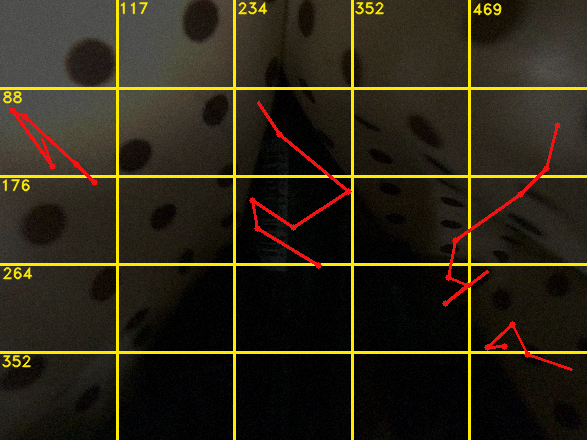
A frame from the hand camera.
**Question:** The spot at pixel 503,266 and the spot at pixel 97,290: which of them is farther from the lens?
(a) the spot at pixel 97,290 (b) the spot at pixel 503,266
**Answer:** b

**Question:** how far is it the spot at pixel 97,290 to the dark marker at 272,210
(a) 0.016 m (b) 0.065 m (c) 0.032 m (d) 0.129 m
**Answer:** c

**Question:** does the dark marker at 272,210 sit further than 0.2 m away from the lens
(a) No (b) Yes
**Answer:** a

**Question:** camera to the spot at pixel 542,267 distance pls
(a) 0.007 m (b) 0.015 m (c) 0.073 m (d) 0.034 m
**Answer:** c

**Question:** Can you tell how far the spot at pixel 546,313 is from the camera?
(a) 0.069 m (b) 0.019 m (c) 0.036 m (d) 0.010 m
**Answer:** a

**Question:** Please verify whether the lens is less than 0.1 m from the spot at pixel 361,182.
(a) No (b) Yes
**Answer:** b

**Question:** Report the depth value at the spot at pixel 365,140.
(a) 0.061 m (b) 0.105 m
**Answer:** a

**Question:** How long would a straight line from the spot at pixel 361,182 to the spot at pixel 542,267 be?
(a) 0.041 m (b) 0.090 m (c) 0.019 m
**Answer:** a

